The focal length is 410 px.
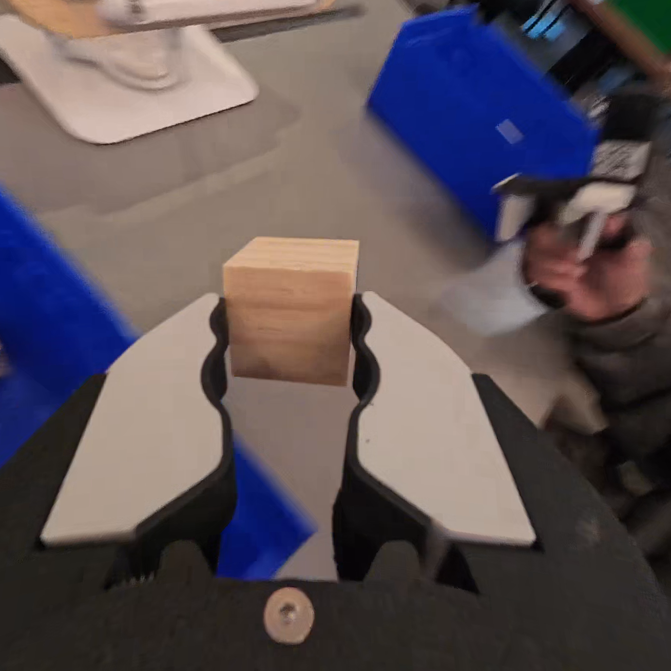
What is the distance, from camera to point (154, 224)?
1.130 feet

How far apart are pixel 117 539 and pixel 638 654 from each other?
6.9cm

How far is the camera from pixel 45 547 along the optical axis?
0.185 feet

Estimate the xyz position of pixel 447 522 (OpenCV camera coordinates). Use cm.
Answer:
(1.6, 2.8, 6.6)

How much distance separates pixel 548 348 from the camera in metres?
0.530

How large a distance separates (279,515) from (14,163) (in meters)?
0.341

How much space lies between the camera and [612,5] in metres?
1.453

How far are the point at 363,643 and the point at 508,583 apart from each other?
0.023m

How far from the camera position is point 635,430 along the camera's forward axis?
56.9 cm

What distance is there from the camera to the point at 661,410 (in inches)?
21.58

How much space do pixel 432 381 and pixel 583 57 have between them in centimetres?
207.8

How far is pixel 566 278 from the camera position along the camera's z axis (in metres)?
0.431

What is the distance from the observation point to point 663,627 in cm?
5.7

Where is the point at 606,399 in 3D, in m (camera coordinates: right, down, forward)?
(0.341, 0.081, 0.574)

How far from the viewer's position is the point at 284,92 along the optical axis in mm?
502

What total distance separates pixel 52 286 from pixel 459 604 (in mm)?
244

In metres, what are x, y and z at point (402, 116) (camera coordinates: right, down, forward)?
(0.081, -0.284, 0.543)
